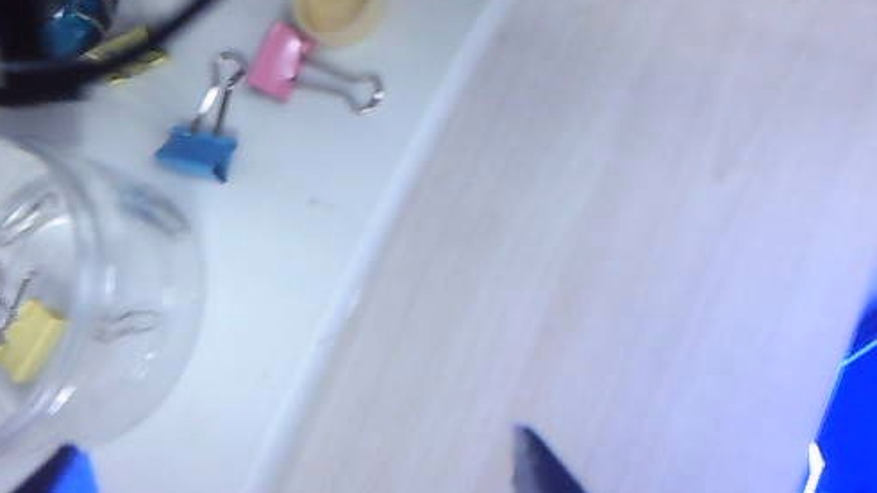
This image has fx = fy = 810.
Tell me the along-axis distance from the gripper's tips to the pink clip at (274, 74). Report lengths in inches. 7.9
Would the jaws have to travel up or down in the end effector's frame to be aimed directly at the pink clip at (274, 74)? down
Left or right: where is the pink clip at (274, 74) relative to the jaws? left
